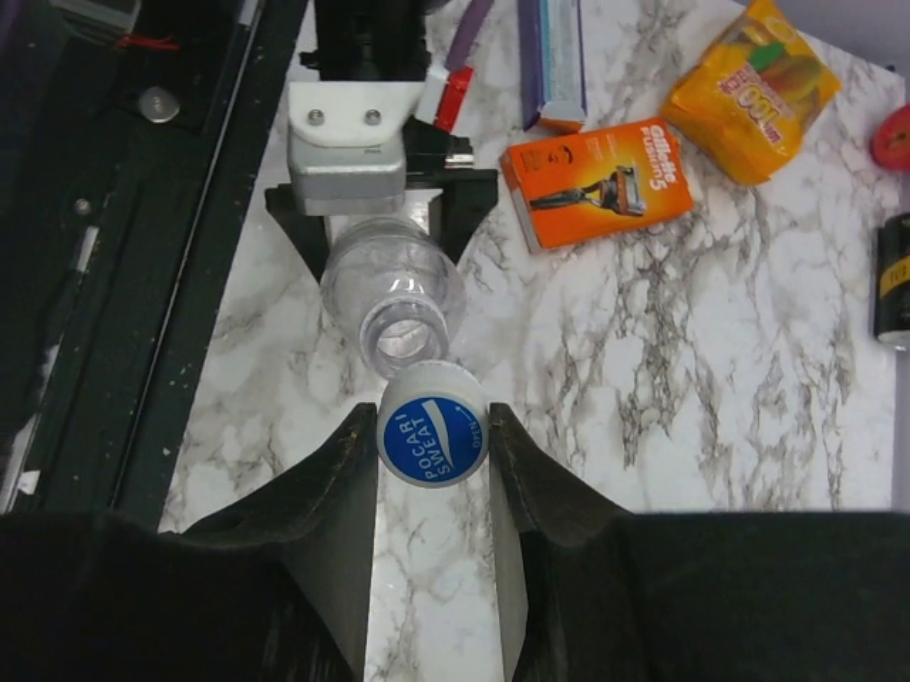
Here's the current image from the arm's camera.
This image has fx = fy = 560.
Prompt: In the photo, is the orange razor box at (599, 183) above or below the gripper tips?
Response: above

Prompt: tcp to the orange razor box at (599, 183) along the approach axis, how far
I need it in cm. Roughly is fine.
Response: 37 cm

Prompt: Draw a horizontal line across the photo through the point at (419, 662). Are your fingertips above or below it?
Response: above

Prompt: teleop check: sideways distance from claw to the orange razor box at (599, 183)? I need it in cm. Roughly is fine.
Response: 14 cm right

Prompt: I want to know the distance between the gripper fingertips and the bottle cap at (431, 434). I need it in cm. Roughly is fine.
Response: 2 cm

